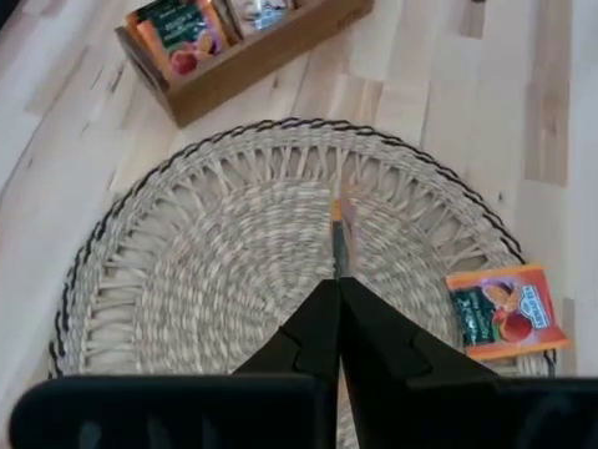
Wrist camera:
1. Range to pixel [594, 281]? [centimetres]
around 31.9 cm
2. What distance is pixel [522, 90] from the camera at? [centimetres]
around 38.7 cm
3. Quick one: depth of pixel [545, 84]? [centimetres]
around 39.0 cm
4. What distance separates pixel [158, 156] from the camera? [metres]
around 0.364 m
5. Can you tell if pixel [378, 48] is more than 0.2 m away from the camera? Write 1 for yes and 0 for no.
1
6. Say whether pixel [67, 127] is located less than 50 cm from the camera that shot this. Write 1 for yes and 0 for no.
1
